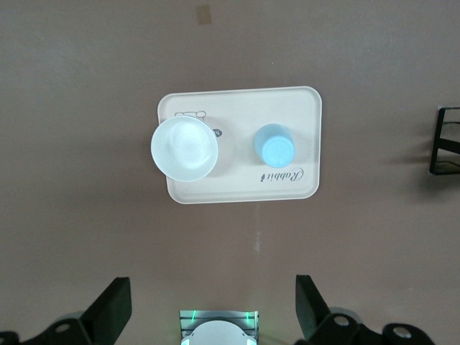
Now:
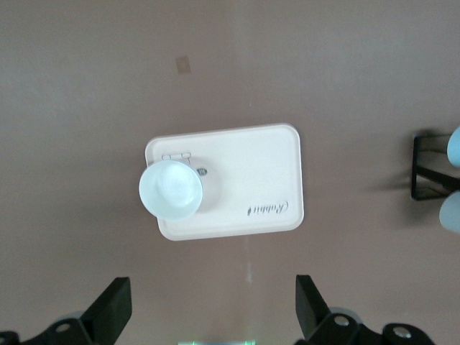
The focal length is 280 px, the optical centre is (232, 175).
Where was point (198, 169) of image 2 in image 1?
[213, 130]
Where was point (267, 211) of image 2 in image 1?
[281, 178]
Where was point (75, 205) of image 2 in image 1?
[79, 163]
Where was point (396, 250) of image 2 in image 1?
[408, 225]
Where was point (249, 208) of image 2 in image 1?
[263, 174]
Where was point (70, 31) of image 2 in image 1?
out of view
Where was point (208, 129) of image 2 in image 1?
[226, 87]
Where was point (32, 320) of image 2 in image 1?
[32, 280]
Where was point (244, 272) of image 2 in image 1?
[252, 241]
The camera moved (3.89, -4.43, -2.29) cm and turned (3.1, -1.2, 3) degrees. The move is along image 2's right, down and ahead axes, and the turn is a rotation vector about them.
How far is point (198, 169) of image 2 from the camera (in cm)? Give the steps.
Same point in image 1: (213, 130)
Lens distortion: small
With the camera's turn undone = (213, 130) rotated by (-3.1, 1.2, -3) degrees = (217, 146)
Parallax in y = 146 − 169 = -23 px
Pixels from centre = 146 − 175 = -29 px
Depth = (focal length × move down − pixels from centre × move ahead) ÷ parallax = (280 × (-4.43) − (-29) × (-2.29)) ÷ (-23) = (-1240.4 − 66.41) ÷ (-23) = -1306.81 ÷ (-23) = 56.8 cm
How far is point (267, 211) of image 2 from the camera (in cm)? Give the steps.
Same point in image 1: (281, 178)
Lens distortion: small
With the camera's turn undone = (281, 178) rotated by (-3.1, 1.2, -3) degrees = (288, 190)
Parallax in x = 288 − 267 = 21 px
Pixels from centre = 288 − 232 = 56 px
Depth = (focal length × move right − pixels from centre × move ahead) ÷ parallax = (280 × 3.89 − 56 × (-2.29)) ÷ 21 = (1089.2 − (-128.24)) ÷ 21 = 1217.44 ÷ 21 = 58.0 cm
